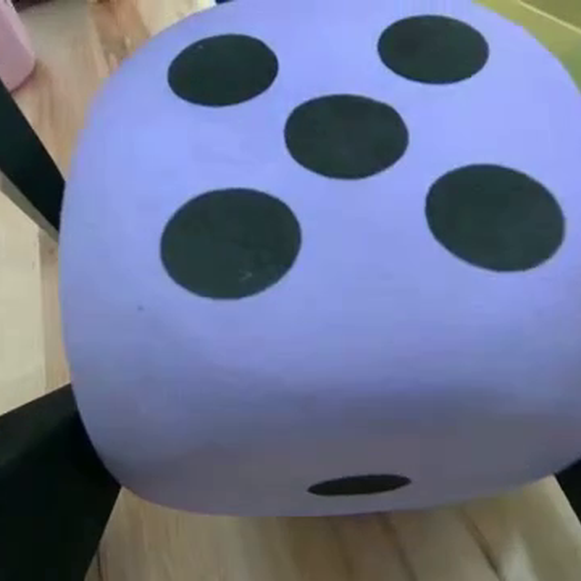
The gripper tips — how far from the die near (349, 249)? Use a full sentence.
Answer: Distance from the claw tips to the die near (349, 249) is estimated at 2.2 inches.
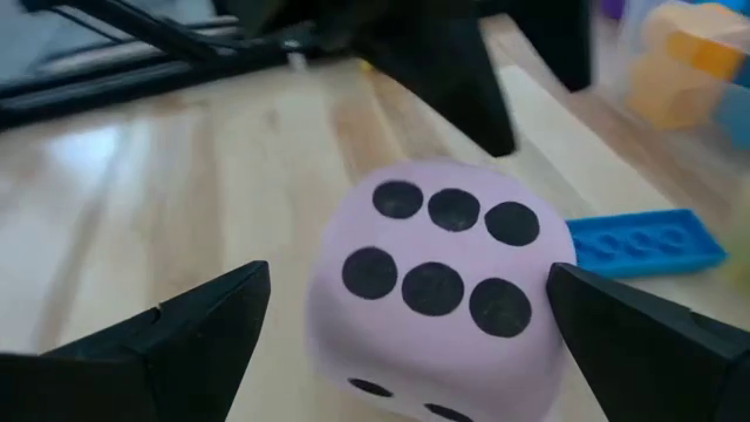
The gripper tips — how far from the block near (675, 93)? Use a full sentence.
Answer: Distance from the claw tips to the block near (675, 93) is estimated at 10.2 inches.
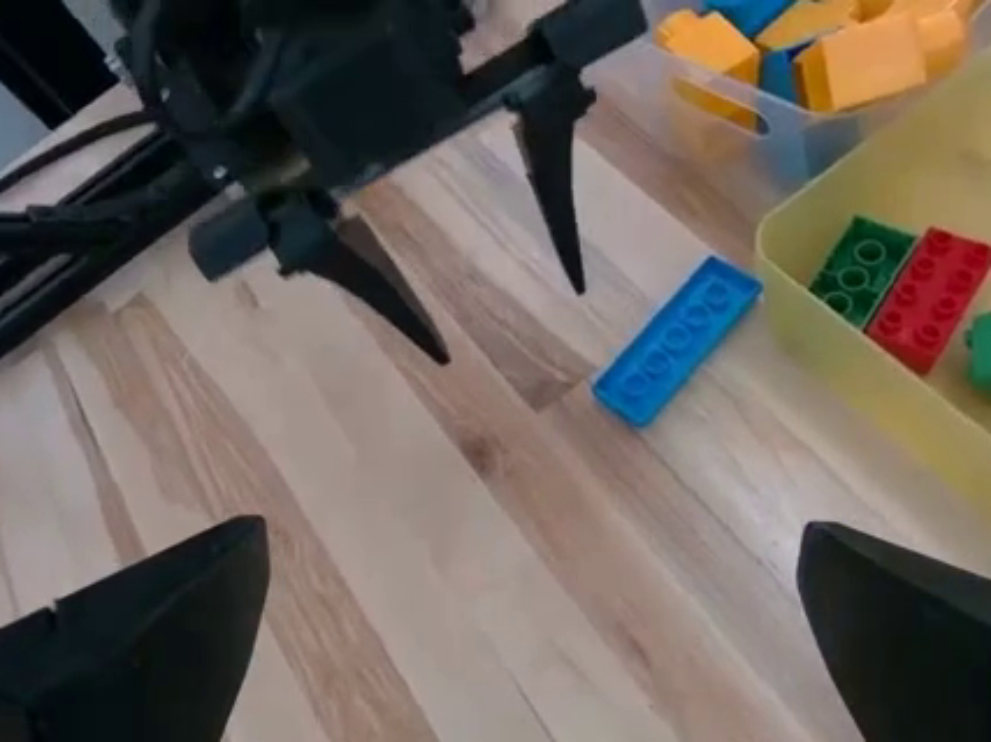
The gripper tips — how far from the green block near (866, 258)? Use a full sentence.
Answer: Distance from the claw tips to the green block near (866, 258) is estimated at 12.9 inches.
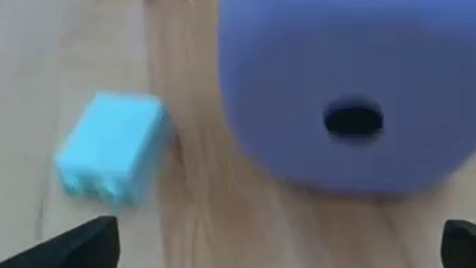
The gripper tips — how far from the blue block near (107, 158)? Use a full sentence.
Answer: Distance from the claw tips to the blue block near (107, 158) is estimated at 3.3 inches.
